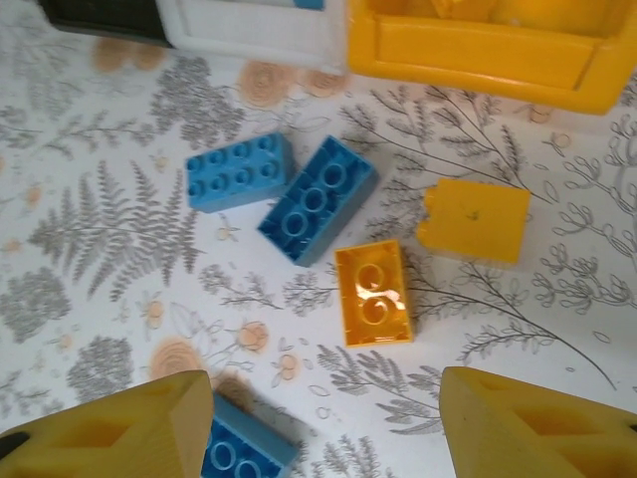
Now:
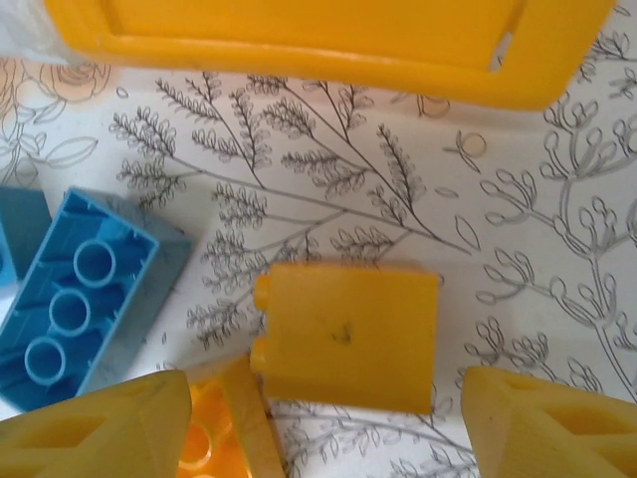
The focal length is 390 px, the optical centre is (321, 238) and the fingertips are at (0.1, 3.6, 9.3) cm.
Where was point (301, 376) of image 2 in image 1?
[445, 237]
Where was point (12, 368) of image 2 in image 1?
[274, 229]
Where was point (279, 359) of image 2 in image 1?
[434, 229]
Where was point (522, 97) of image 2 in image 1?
[590, 106]
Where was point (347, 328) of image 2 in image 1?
[476, 213]
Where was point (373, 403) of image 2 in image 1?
[484, 254]
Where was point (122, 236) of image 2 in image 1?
[351, 163]
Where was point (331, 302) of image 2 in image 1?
[469, 200]
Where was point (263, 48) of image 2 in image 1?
[451, 72]
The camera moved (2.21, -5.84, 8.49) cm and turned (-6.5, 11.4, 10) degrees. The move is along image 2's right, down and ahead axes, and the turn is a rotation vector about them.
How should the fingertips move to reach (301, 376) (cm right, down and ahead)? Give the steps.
In image 1: (445, 237)
Lens distortion: small
Without the rotation = (445, 237) rotated by (6.5, -11.4, -10) degrees = (359, 179)
Shift in y = 179 − 376 = -197 px
Pixels from centre = 179 − 238 = -59 px
Depth = (focal length × move down − pixels from centre × move ahead) ÷ shift = (390 × (-5.84) − (-59) × 8.49) ÷ (-197) = (-2277.6 − (-500.91)) ÷ (-197) = -1776.69 ÷ (-197) = 9.0 cm
Right of the camera = (x − centre x) × depth ÷ focal length = (301 − 321) × 9.0 ÷ 390 = -0.5 cm
Down from the camera = (y − centre y) × depth ÷ focal length = (376 − 238) × 9.0 ÷ 390 = 3.2 cm
Offset = (right, down, depth) − fingertips = (-0.5, 3.2, 9.0) − (0.1, 3.6, 9.3) = (-0.6, -0.4, -0.3) cm
Between the fingers? yes
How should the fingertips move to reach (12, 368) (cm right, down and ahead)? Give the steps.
In image 1: (274, 229)
Lens distortion: small
Without the rotation = (274, 229) rotated by (6.5, -11.4, -10) degrees = (187, 199)
Shift in x = 187 − 12 = 175 px
Pixels from centre = 187 − 321 = -134 px
Depth = (focal length × move right − pixels from centre × move ahead) ÷ shift = (390 × 2.21 − (-134) × 8.49) ÷ 175 = (861.9 − (-1137.66)) ÷ 175 = 1999.56 ÷ 175 = 11.4 cm
Right of the camera ≈ -9.2 cm
Down from the camera ≈ 3.9 cm
Offset = (right, down, depth) − fingertips = (-9.2, 3.9, 11.4) − (0.1, 3.6, 9.3) = (-9.3, 0.3, 2.1) cm
Between the fingers? no
